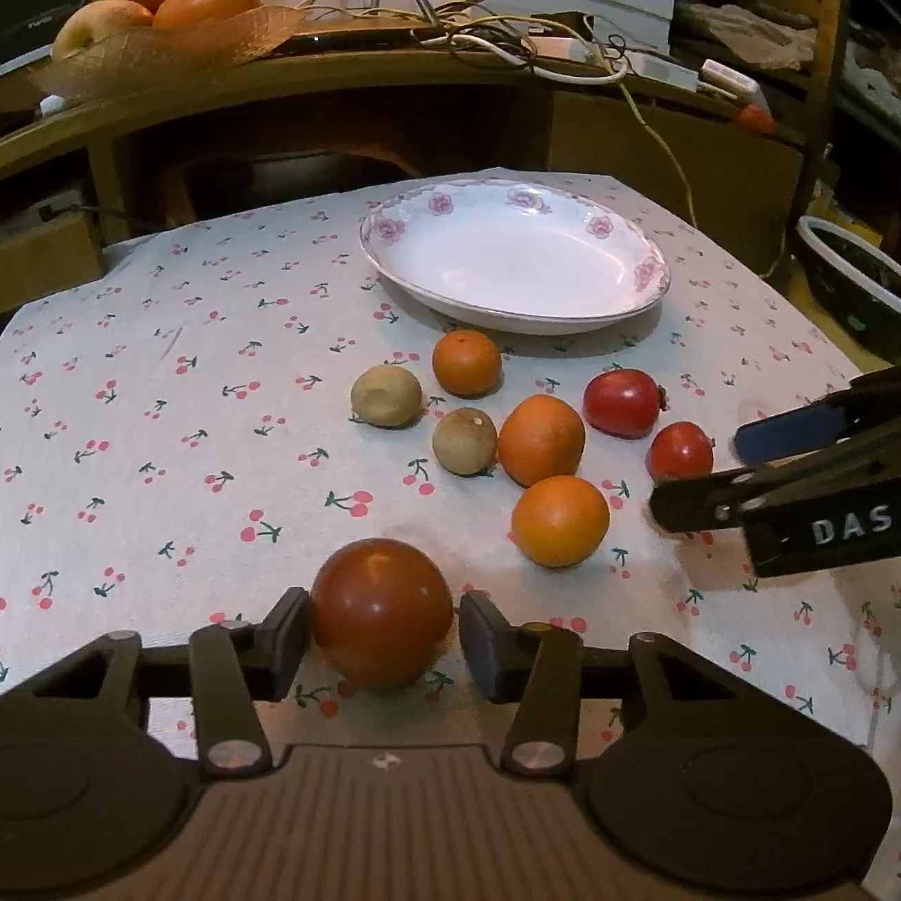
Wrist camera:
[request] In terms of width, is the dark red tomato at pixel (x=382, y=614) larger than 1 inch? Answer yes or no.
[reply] Yes.
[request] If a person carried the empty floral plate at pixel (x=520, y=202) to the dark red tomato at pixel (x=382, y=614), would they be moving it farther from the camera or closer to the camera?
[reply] Closer.
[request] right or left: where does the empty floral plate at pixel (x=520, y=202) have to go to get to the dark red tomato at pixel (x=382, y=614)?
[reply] Left.
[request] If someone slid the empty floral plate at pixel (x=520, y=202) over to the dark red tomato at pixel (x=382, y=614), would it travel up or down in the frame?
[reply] Down.
